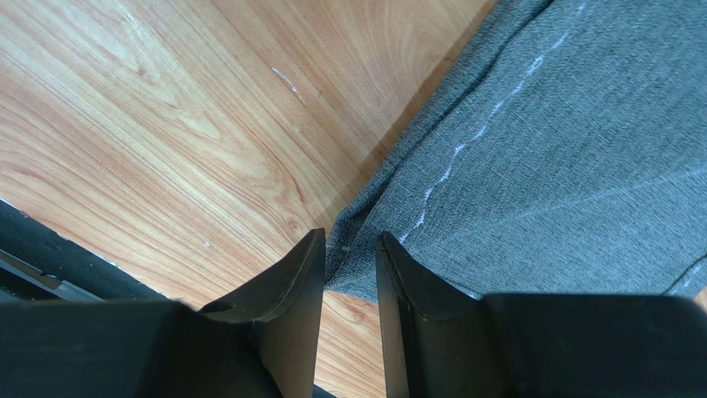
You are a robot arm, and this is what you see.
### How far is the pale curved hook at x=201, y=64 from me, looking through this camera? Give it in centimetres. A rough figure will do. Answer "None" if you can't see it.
None

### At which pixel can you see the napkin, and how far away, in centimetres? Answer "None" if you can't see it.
x=569, y=148, 18 cm

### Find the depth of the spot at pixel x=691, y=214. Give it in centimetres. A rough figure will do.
22

